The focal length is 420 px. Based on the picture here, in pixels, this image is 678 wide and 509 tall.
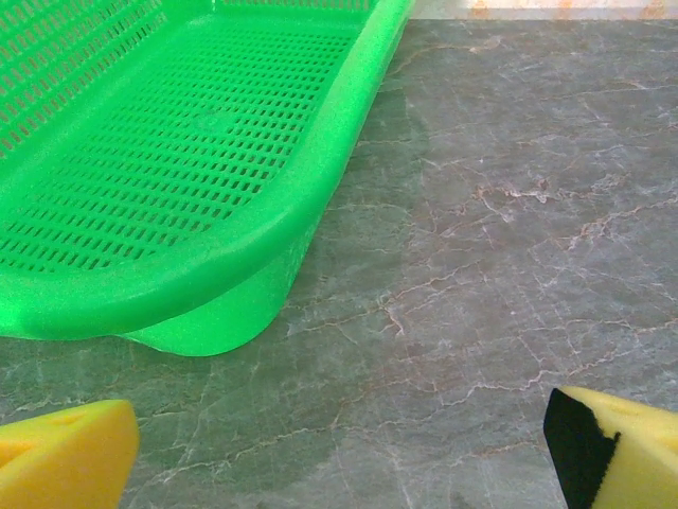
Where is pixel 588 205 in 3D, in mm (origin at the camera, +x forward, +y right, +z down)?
(216, 133, -26)

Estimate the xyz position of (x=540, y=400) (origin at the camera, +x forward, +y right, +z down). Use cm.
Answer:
(15.7, 7.9, 5.5)

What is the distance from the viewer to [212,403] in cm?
16.6

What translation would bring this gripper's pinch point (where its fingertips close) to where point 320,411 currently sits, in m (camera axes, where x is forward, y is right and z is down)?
(0.067, -0.006, 0.026)

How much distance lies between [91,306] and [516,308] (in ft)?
0.54

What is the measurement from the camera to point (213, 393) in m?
0.17

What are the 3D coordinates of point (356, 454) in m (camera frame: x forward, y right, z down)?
(0.150, 0.008, 0.072)

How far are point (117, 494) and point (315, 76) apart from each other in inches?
11.23

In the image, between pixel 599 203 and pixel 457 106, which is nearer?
pixel 599 203

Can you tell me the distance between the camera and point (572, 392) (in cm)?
8.5

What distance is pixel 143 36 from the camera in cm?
33.1

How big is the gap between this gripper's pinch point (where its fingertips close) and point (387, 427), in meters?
0.07

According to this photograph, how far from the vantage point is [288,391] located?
16.7 centimetres

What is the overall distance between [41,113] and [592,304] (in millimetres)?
333

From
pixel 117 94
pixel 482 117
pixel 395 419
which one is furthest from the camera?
pixel 117 94

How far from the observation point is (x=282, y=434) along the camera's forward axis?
15.7 cm

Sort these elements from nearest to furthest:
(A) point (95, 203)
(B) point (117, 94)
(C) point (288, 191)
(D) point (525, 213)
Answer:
(C) point (288, 191)
(D) point (525, 213)
(A) point (95, 203)
(B) point (117, 94)

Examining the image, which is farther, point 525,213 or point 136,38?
point 136,38

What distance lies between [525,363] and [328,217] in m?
0.12

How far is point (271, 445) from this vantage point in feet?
0.51

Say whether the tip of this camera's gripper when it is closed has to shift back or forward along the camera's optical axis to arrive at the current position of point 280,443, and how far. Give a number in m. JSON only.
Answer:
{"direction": "forward", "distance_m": 0.061}

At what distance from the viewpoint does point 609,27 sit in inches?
13.02

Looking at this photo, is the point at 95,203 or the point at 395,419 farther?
the point at 95,203

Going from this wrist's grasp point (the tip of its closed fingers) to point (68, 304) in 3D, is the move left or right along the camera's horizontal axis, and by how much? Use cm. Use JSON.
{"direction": "left", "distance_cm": 5.3}

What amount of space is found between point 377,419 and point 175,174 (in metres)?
0.18

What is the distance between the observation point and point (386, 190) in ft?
0.77
